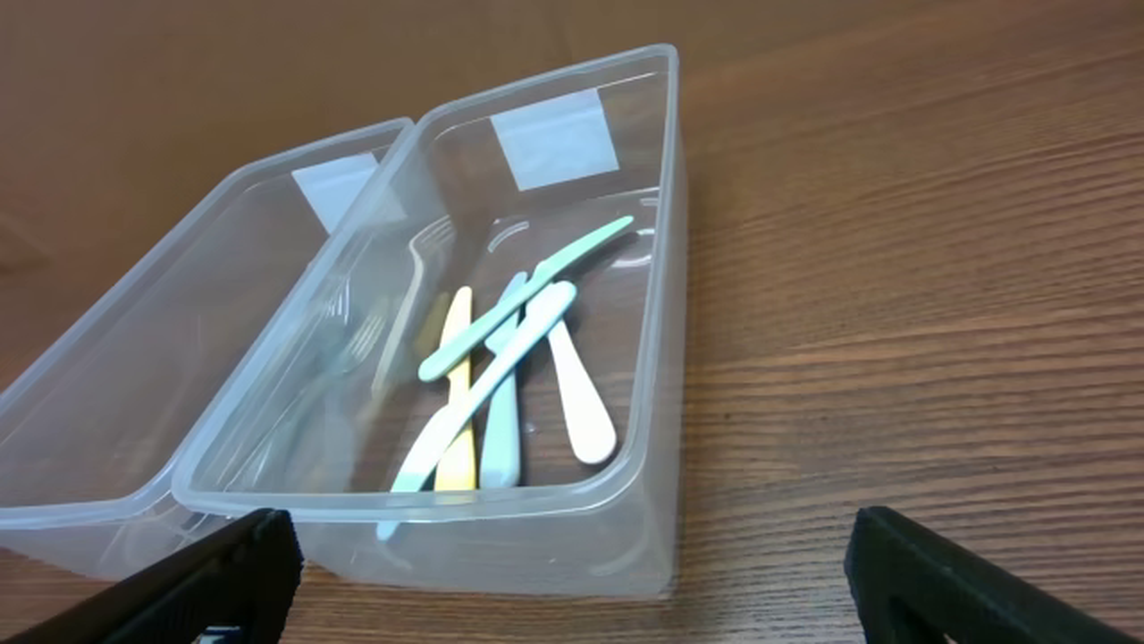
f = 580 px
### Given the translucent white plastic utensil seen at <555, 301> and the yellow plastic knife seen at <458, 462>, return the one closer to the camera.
Looks like the yellow plastic knife.

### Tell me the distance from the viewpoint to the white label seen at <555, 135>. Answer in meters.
About 0.417 m.

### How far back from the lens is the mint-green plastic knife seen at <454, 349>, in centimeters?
Depth: 35.8 cm.

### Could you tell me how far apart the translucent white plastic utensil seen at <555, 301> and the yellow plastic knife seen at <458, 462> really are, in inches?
Roughly 4.3 in in a straight line.

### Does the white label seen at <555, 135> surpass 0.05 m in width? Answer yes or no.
Yes

